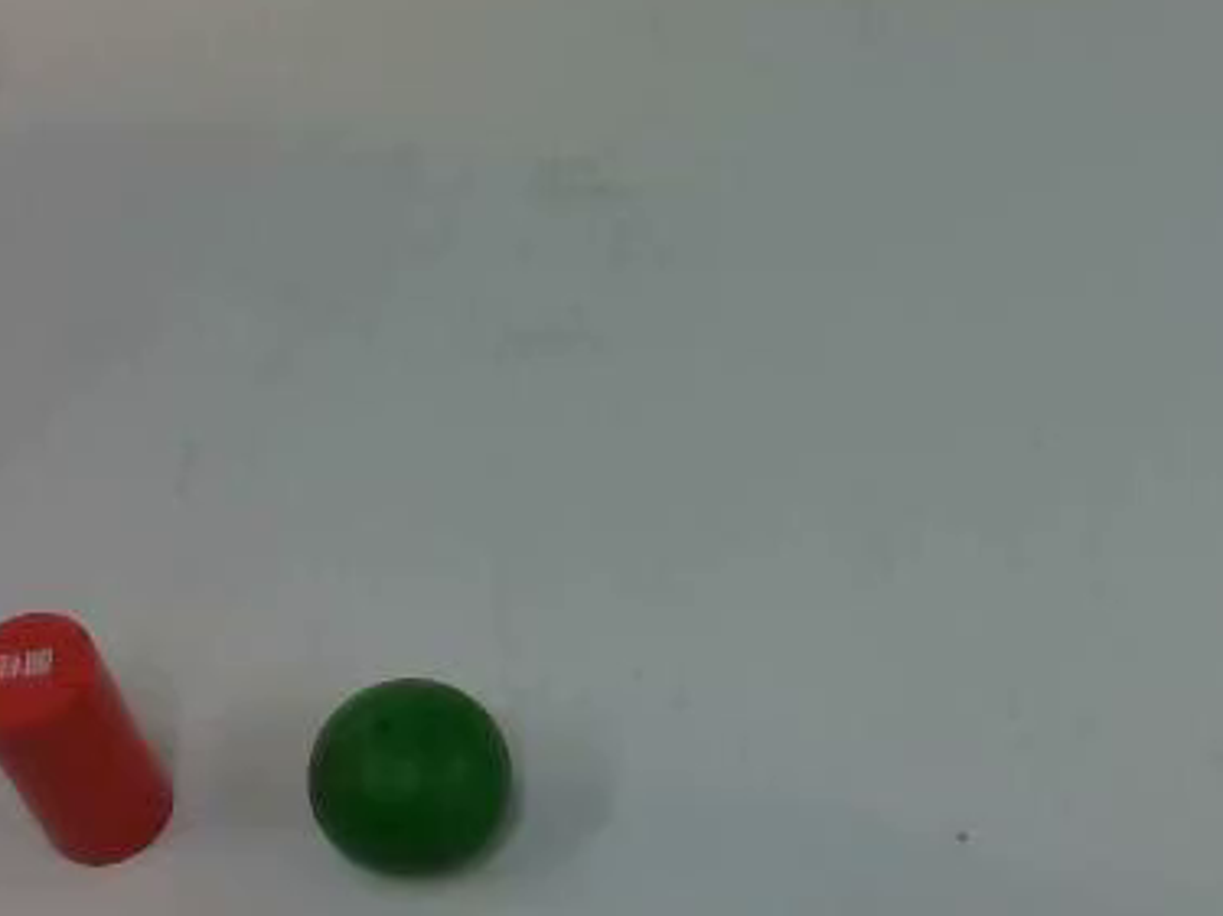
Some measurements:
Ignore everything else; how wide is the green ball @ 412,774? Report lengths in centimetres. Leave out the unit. 4.2
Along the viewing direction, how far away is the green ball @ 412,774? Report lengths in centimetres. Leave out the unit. 42.1
